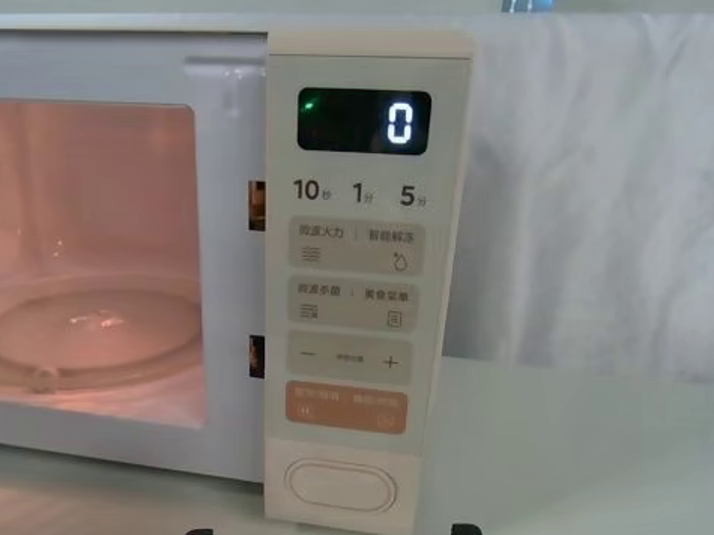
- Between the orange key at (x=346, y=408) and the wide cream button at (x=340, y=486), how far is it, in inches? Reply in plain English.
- Measured in 3D, the distance from the wide cream button at (x=340, y=486) to the orange key at (x=346, y=408) is 1.8 inches.
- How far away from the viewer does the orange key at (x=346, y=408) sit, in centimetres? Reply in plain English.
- The orange key at (x=346, y=408) is at a depth of 28.6 centimetres.
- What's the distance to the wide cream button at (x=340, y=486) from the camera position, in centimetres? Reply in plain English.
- The wide cream button at (x=340, y=486) lies at roughly 30.4 centimetres from the camera.
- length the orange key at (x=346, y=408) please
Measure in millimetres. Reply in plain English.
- The length of the orange key at (x=346, y=408) is about 59 millimetres.
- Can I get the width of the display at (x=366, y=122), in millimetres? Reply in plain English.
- The width across the display at (x=366, y=122) works out to 24 millimetres.
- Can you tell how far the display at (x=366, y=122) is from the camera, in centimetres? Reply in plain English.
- The display at (x=366, y=122) has a depth from the camera of 23.5 centimetres.
